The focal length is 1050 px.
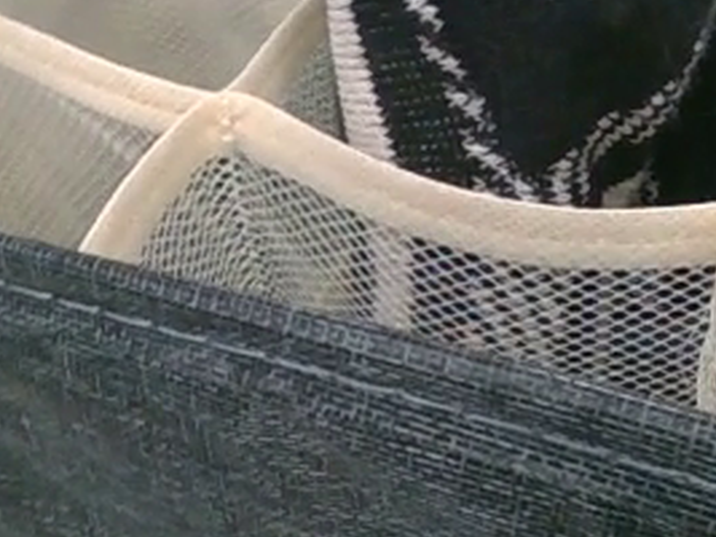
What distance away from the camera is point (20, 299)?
11.5 centimetres

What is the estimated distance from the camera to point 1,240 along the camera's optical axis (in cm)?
11.1

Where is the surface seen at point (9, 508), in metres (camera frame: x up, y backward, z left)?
(-0.035, -0.152, 0.051)

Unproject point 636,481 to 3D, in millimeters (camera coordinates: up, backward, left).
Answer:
(-18, -89, -24)

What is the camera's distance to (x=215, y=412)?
112 millimetres

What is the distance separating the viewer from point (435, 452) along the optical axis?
100mm

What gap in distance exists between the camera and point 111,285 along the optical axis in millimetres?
106

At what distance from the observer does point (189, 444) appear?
11.9cm

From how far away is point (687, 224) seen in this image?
13.7 cm

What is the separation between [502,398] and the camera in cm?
9.2

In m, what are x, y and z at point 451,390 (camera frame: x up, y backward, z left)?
(-0.011, -0.094, -0.008)

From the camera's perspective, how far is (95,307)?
4.32 inches

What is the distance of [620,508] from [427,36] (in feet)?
0.31
